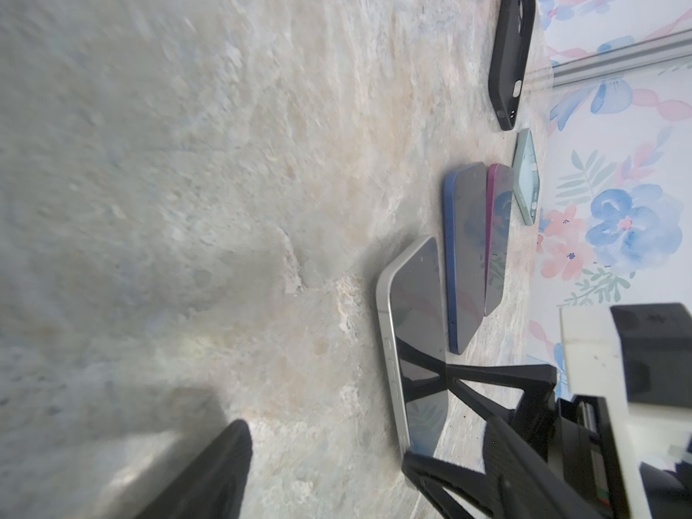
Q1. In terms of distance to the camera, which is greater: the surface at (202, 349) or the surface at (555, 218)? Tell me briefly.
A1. Farther: the surface at (555, 218)

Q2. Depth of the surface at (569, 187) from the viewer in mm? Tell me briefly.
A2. Roughly 576 mm from the viewpoint.

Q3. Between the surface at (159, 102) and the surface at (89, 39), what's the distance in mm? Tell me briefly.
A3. roughly 15 mm

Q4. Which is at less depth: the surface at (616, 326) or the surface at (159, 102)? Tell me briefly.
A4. The surface at (159, 102) is closer.

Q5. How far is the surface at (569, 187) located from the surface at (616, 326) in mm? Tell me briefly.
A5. Straight line: 603 mm.

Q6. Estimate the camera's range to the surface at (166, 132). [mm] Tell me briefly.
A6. Close to 83 mm.

